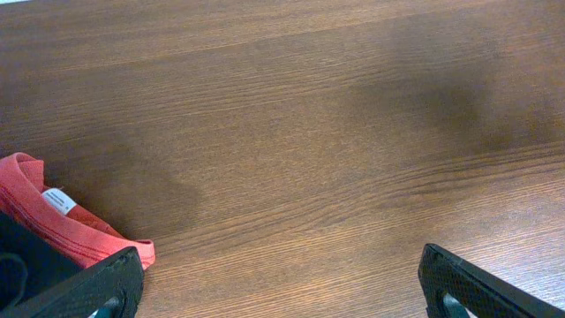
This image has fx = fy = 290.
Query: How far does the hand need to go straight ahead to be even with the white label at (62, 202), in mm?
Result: 141 mm
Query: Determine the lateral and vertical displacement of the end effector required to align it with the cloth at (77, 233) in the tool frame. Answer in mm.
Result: Left: 175 mm, then down: 91 mm
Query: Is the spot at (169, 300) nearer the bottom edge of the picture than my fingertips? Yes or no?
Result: Yes
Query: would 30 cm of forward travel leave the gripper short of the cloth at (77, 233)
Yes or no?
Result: No
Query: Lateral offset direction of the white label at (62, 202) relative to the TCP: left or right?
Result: Left
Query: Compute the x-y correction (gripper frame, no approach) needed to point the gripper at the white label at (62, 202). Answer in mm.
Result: Left: 199 mm, then down: 75 mm
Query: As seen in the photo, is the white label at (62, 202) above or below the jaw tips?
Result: Above
